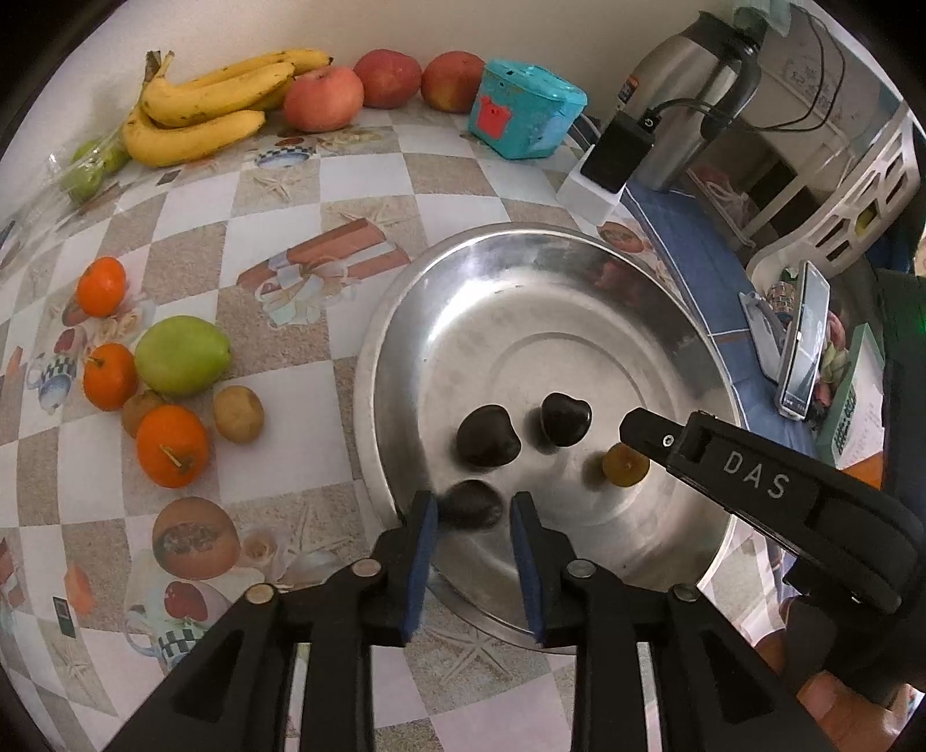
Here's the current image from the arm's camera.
Q1. please estimate depth for the teal box near 525,108
A1. Around 8.5 inches.

Q2. will need to grip the small dark round fruit near 487,439, how wide is it
A2. Around 1.1 inches.

Q3. Measure the green mango near 181,356 to the small dark round fruit near 487,439, straight line.
A3. Around 5.8 inches.

